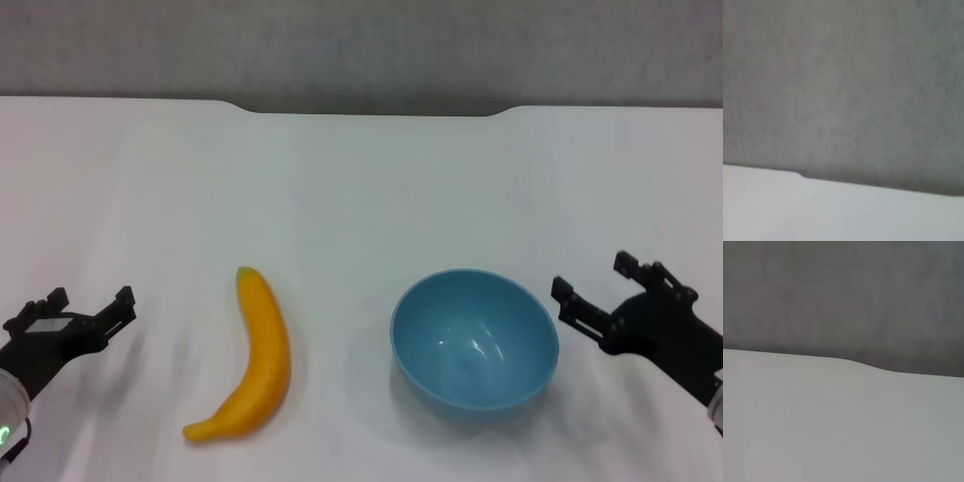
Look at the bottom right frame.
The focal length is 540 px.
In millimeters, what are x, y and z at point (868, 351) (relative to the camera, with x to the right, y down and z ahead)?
(25, -10, 553)

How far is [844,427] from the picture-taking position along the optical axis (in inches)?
16.04

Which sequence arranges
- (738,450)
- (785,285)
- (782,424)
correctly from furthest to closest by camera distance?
(785,285), (782,424), (738,450)

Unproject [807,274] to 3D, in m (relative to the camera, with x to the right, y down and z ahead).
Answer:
(-0.034, -0.082, 0.511)

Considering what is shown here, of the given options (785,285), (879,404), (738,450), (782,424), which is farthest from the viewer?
(785,285)

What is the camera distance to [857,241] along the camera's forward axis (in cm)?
50.7

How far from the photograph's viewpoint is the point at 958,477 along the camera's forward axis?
0.369m

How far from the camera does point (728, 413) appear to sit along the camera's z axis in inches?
15.62

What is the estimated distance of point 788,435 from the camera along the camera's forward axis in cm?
38.3

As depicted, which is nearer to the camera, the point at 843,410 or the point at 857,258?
the point at 843,410

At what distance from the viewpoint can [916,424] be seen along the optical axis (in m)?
0.430

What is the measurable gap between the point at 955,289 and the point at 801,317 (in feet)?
0.501

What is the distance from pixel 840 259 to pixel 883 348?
0.104 metres

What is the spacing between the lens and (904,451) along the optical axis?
390mm

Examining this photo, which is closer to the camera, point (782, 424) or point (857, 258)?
point (782, 424)

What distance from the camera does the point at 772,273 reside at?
50.4 centimetres

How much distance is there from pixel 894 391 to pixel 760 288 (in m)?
0.157

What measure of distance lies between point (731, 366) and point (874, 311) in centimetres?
15.2

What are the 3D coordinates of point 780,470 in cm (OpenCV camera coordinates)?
(-4.0, 6.9, 34.1)

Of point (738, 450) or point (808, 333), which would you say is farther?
point (808, 333)

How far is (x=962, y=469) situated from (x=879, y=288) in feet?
0.697

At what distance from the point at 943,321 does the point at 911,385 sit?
3.57 inches

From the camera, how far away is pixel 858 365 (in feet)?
1.723
